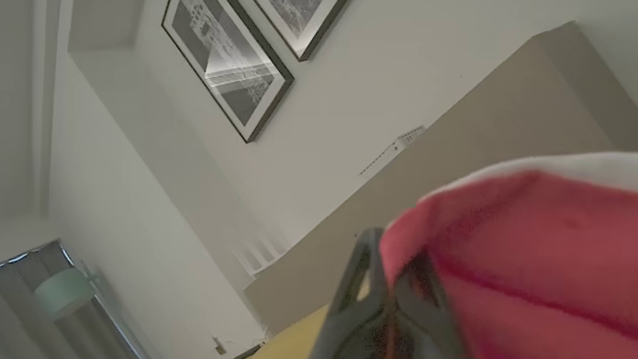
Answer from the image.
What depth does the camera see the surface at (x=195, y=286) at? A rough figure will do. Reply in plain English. From the viewpoint of this photo, the surface at (x=195, y=286) is 212cm away.
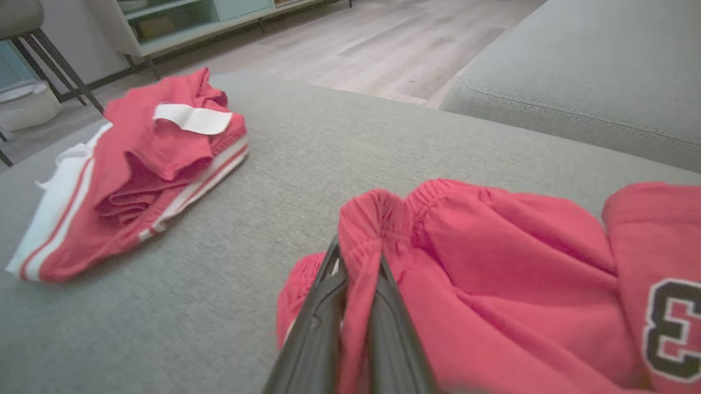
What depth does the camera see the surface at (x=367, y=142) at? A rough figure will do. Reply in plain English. From the viewpoint of this photo, the surface at (x=367, y=142) is 24cm away.
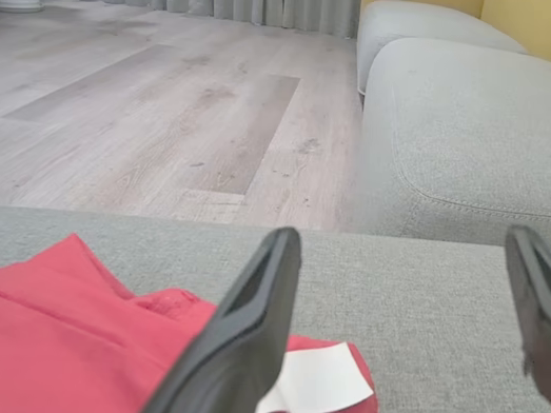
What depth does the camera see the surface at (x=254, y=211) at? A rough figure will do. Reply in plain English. From the viewpoint of this photo, the surface at (x=254, y=211) is 118cm away.
